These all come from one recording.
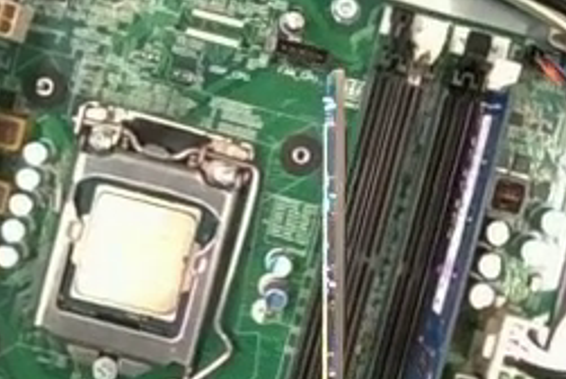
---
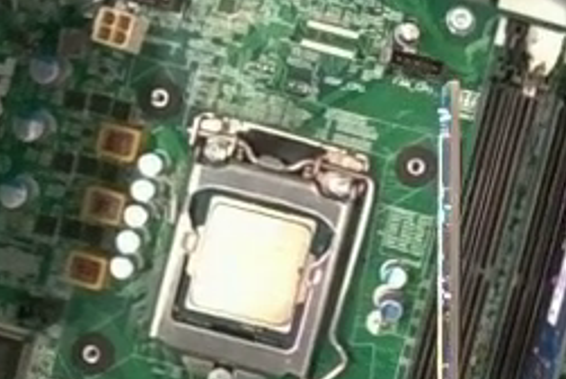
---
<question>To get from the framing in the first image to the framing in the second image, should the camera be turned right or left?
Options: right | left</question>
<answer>left</answer>
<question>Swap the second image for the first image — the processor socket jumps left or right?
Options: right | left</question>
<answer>left</answer>
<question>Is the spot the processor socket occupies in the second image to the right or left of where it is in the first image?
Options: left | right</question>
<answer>right</answer>
